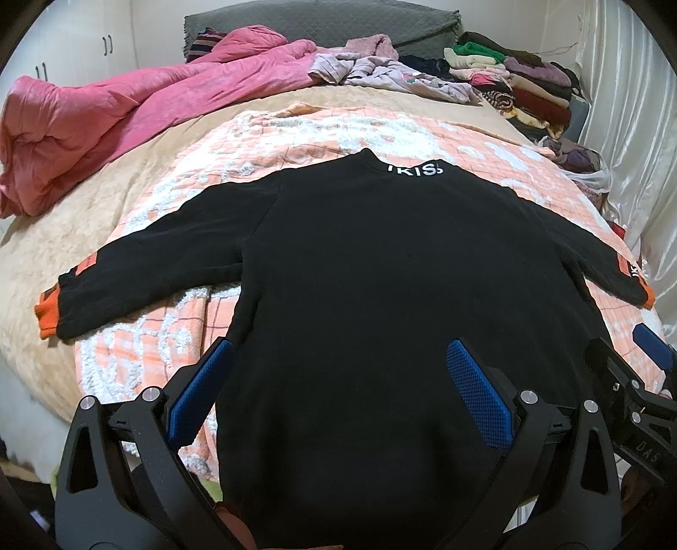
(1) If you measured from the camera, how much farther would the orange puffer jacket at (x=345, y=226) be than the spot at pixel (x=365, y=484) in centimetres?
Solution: not in view
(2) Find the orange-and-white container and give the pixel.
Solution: not in view
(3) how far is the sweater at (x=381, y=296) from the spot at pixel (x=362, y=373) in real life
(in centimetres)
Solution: 6.8 centimeters
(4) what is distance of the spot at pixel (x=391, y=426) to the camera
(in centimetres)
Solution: 15.3 centimeters
